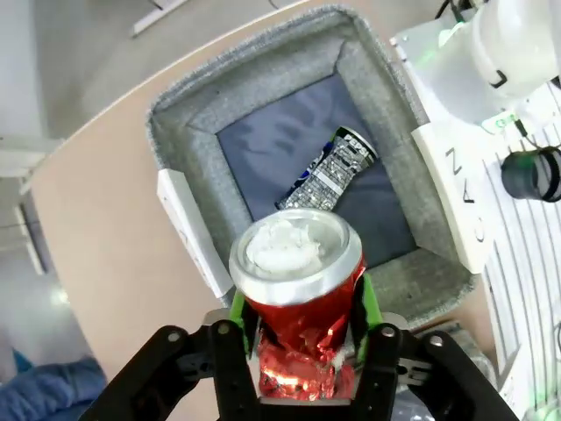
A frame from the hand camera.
Input: Find the distance between the red can at pixel (296, 289) and the camera.
Output: 10.5cm
Input: How much deeper does the point at (117, 216) sit in the image than the silver patterned can at pixel (329, 168)?
Output: 10.7cm
Input: Could you check if the point at (126, 239) is closer to the camera than 76cm?
Output: yes
Input: how far away is the CAN basket at pixel (171, 132) from the camera in this shot
Output: 31.0cm
Input: From where this photo was taken, how far away is the point at (42, 108)?
Output: 148.7cm
Input: the point at (485, 146) further from lens than the point at (343, 46)
Output: yes
Input: How much distance separates the camera from the white tag at pixel (188, 230)?
Output: 27.4cm
Input: How far off is the point at (155, 39) from whoever took this picture?
Output: 129.8cm
